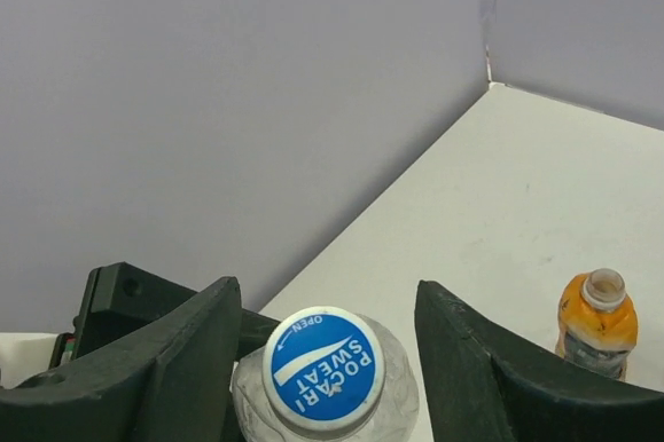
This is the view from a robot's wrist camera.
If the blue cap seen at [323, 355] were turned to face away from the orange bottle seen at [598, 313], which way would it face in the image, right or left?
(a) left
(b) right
a
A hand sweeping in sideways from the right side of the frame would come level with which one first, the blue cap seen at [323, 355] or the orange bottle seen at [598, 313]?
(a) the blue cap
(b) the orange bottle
b
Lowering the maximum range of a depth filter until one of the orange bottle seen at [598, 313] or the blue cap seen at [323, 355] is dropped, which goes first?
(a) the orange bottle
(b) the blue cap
a
